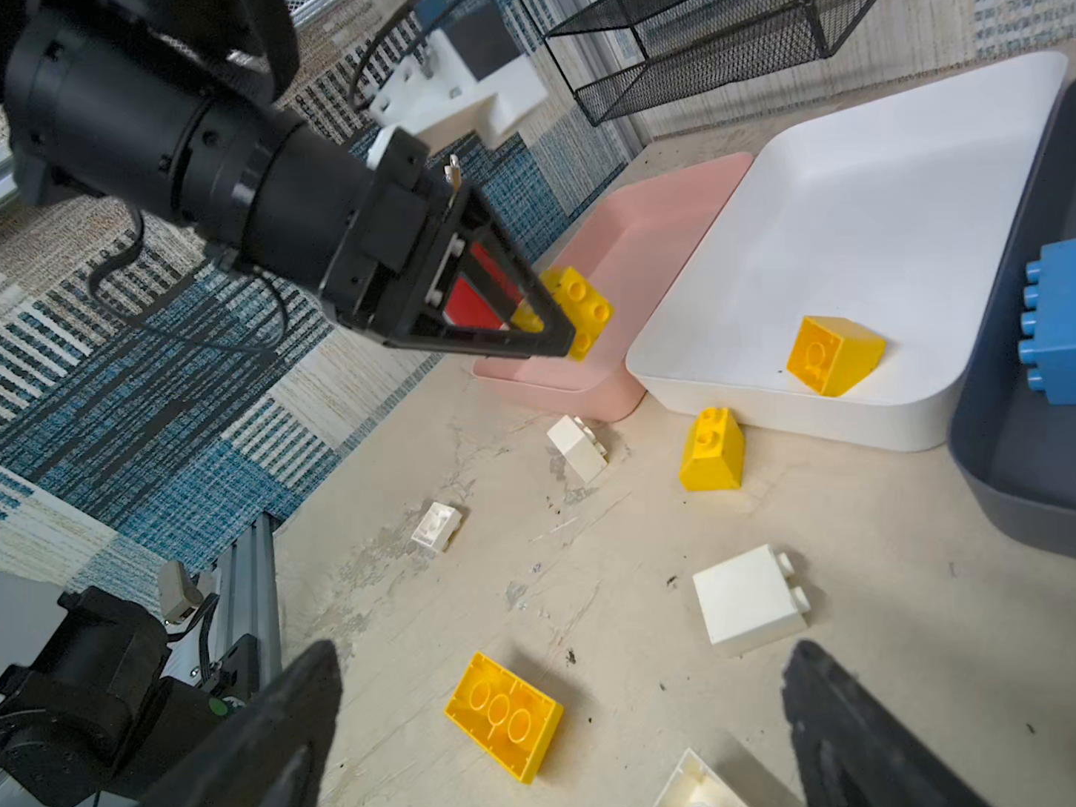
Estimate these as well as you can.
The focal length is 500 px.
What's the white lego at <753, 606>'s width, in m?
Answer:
0.038
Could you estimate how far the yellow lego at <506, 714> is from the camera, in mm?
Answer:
240
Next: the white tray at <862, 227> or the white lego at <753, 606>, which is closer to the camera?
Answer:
white lego
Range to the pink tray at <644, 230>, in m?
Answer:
0.551
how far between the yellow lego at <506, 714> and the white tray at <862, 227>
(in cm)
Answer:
36.2
